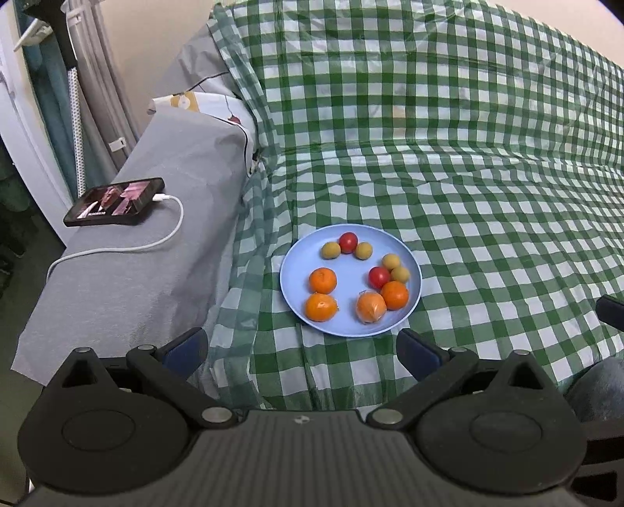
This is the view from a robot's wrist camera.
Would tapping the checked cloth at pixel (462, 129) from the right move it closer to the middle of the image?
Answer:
yes
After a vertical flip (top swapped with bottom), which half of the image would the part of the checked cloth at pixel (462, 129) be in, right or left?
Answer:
right
